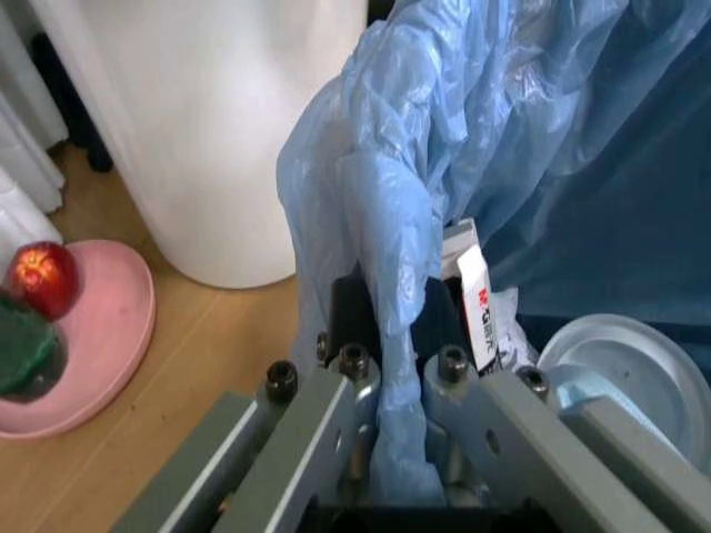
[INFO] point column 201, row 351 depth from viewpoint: 45.7cm.
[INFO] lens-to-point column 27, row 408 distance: 40.8cm.
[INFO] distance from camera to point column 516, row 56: 16.5cm.
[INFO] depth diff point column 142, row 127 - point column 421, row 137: 23.0cm.
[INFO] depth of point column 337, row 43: 34.4cm.
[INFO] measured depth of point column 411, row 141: 11.3cm.
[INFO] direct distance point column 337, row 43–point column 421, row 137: 26.4cm.
